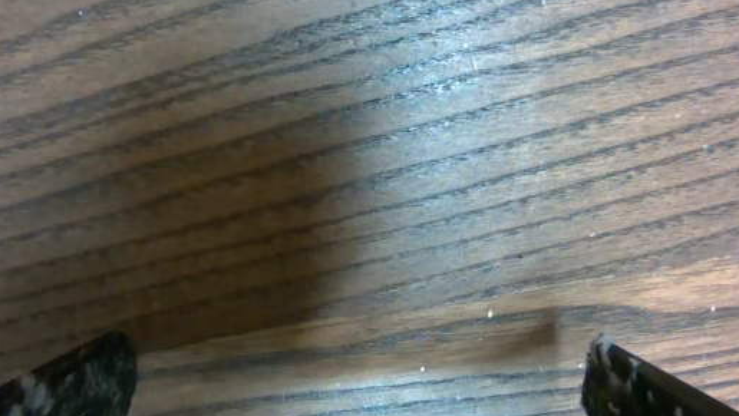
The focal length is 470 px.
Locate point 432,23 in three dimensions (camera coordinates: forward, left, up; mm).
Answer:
(94, -13, 38)

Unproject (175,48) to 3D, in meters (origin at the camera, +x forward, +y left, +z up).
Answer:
(0.090, 0.038, 0.031)

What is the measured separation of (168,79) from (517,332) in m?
0.092

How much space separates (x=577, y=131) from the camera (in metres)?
0.101

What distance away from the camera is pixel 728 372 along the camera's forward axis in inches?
4.50

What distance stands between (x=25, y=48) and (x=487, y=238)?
0.100 metres

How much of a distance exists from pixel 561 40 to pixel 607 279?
0.054m

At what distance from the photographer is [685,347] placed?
0.112 metres

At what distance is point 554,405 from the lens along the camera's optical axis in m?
0.110

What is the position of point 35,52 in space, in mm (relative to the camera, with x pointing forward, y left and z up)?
(87, 64, 30)

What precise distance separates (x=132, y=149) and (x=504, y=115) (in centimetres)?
7.6

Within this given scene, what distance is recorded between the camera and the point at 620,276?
0.107 m

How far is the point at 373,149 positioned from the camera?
0.317ft

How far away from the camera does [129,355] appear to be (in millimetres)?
95

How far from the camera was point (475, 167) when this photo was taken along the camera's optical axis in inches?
3.92

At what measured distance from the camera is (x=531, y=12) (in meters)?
0.096

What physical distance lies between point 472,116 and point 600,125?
0.095ft
